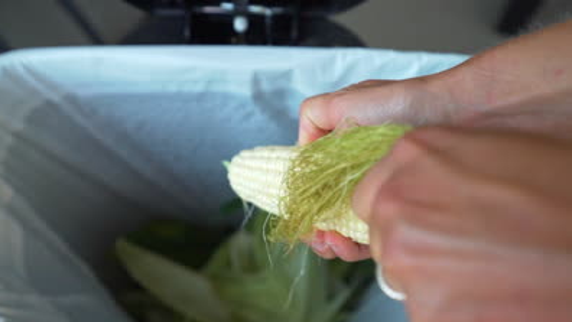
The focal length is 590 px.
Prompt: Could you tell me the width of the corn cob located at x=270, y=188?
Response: 4.7 centimetres

